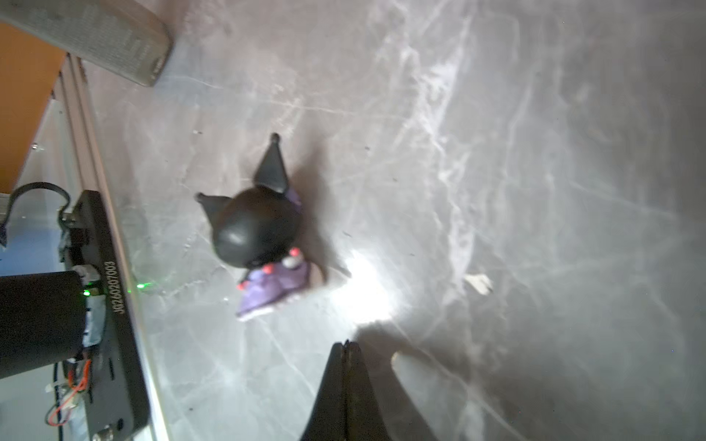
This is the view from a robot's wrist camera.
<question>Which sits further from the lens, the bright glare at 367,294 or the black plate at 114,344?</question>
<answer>I'd go with the black plate.</answer>
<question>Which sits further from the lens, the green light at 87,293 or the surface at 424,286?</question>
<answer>I'd go with the green light at 87,293.</answer>
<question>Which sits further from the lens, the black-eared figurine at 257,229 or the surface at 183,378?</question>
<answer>I'd go with the surface at 183,378.</answer>
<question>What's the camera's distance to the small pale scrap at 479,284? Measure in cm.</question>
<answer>It's about 8.2 centimetres away.</answer>
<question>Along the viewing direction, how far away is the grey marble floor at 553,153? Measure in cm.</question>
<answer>The grey marble floor at 553,153 sits about 7.5 centimetres away.</answer>
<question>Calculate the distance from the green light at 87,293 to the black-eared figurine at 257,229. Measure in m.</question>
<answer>My estimate is 0.190 metres.</answer>
